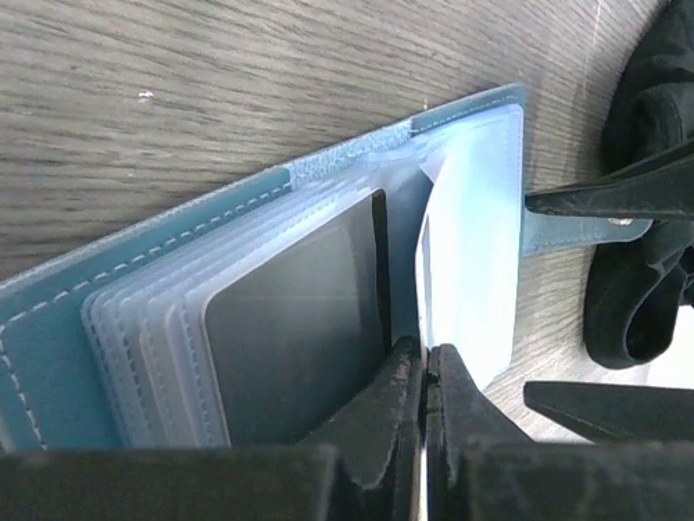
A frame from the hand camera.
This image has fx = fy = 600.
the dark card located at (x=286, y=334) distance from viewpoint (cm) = 10.6
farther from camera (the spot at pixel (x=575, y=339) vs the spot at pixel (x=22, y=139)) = spot at pixel (x=575, y=339)
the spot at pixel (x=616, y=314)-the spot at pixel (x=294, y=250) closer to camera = spot at pixel (x=294, y=250)
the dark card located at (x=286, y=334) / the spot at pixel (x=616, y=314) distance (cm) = 24.3
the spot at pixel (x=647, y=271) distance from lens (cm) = 27.8
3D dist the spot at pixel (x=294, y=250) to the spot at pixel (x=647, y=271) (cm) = 23.2
